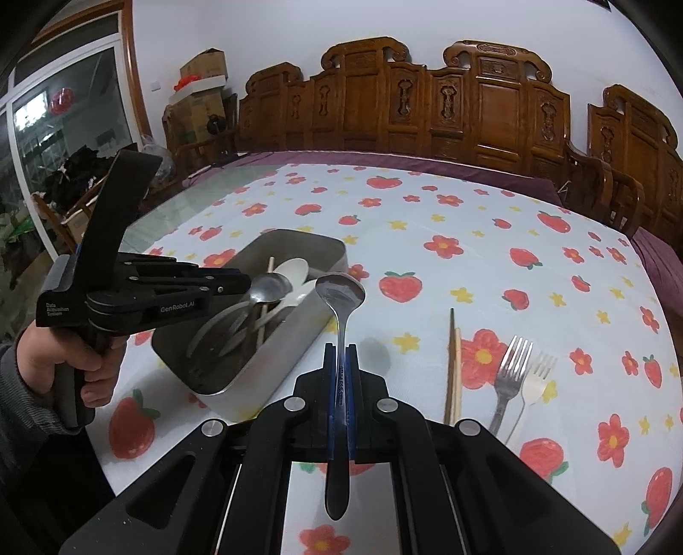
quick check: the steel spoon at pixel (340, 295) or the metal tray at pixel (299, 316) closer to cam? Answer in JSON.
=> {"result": "steel spoon"}
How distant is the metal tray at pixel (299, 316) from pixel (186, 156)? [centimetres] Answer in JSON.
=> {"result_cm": 188.4}
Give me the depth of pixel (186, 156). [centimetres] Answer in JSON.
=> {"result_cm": 145.6}
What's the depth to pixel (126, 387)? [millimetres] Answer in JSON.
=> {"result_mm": 219}
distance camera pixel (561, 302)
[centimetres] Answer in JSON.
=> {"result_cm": 24.1}
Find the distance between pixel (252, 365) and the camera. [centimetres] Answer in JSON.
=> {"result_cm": 17.7}
